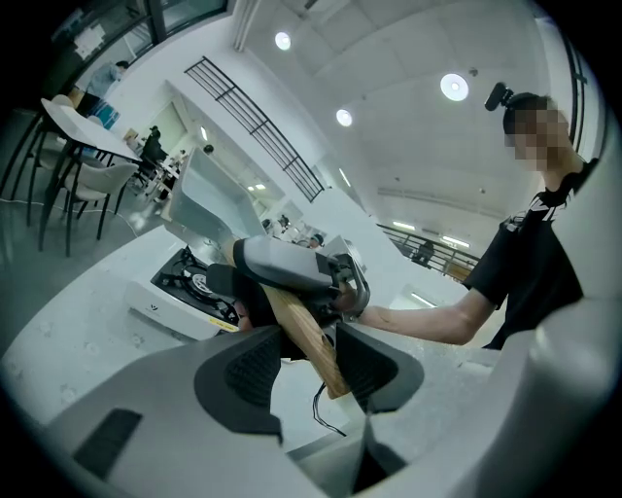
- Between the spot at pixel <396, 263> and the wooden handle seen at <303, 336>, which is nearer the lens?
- the wooden handle seen at <303, 336>
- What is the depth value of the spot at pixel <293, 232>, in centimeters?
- ~429.2 cm
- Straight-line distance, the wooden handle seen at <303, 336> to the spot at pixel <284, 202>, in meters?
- ~5.052 m
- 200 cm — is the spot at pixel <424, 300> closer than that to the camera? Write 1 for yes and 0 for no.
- 0
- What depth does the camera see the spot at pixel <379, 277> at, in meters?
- ~2.400 m
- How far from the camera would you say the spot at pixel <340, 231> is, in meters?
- ~3.605 m
